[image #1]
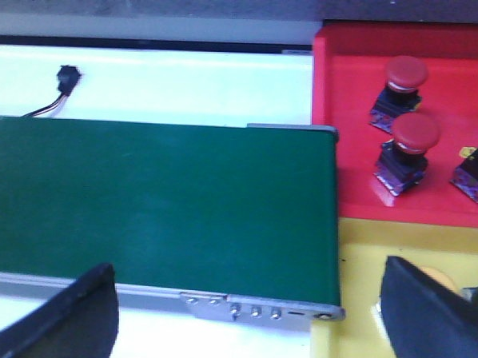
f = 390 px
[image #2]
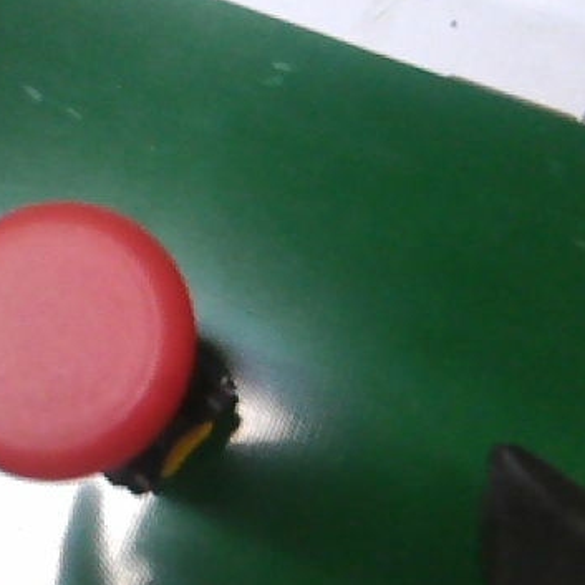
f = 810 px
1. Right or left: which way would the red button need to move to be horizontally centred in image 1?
Left
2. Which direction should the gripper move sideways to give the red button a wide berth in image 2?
Right
